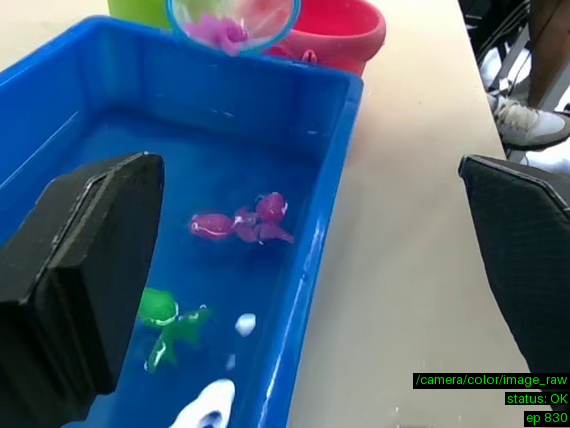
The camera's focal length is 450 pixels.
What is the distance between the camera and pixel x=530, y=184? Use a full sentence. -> In this image, the depth of pixel x=530, y=184 is roughly 7.5 cm.
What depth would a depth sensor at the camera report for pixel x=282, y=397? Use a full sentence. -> Pixel x=282, y=397 has a depth from the camera of 14.0 cm.
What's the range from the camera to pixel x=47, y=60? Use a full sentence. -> The z-distance from the camera to pixel x=47, y=60 is 24.3 cm.
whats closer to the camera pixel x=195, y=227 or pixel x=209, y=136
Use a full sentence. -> Between pixel x=209, y=136 and pixel x=195, y=227, the nearer to the camera turns out to be pixel x=195, y=227.
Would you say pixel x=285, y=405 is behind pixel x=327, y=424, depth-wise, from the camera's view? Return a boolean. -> false
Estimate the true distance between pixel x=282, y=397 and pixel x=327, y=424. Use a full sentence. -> The actual distance between pixel x=282, y=397 and pixel x=327, y=424 is close to 6.5 cm.
